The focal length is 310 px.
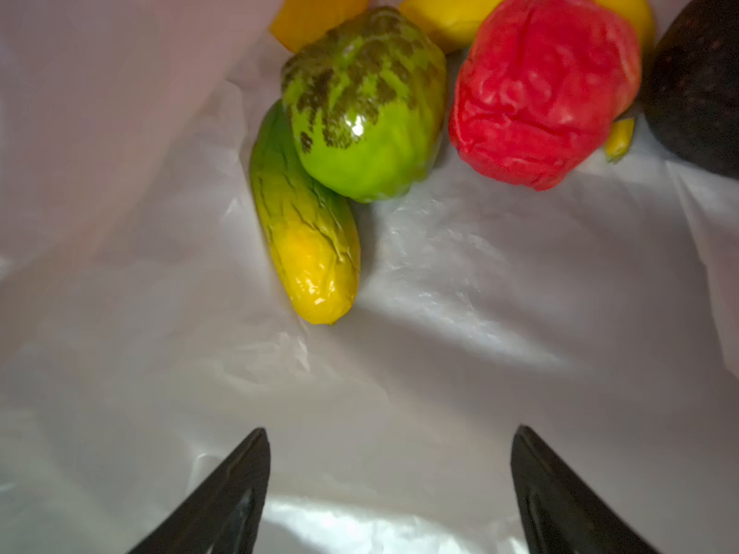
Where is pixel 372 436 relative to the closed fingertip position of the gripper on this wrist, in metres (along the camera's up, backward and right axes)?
(-0.045, -0.102, -0.002)

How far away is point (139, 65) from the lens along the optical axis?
0.866ft

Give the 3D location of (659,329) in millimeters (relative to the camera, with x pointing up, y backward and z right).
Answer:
(-24, -144, 142)

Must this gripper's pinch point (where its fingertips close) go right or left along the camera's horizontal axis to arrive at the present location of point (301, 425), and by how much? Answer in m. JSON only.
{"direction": "left", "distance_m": 0.049}

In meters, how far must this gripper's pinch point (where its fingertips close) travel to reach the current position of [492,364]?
0.100

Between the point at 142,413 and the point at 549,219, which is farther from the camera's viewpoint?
the point at 142,413

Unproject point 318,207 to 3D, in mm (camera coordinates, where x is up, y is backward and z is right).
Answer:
(33, -160, -26)

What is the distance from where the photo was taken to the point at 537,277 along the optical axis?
163 mm

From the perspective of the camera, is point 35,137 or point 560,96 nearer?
point 560,96

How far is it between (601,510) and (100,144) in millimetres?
388

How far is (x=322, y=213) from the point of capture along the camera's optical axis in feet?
0.525

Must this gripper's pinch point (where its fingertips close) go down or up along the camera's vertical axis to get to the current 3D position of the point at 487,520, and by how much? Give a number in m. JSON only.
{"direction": "down", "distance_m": 0.080}

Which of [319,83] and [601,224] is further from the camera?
[601,224]

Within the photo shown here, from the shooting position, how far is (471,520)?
0.582 feet

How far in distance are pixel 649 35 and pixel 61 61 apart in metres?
0.450

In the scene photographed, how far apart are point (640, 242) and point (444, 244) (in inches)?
3.80

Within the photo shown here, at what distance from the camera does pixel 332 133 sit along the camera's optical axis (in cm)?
12.5

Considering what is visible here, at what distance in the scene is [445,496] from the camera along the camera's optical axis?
18.2 centimetres

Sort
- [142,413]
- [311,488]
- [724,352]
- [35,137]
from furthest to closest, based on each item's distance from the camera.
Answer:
[35,137] → [142,413] → [311,488] → [724,352]

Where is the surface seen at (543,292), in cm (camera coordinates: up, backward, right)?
(-0.7, -16.2, 9.4)

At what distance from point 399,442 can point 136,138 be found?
0.302 m

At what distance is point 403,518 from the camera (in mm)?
191

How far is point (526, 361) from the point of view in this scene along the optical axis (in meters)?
0.166

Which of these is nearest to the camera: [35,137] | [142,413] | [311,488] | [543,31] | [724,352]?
[543,31]

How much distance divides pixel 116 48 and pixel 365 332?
31.2 centimetres

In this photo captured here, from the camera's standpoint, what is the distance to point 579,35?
101 mm

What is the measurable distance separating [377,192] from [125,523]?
0.335 metres
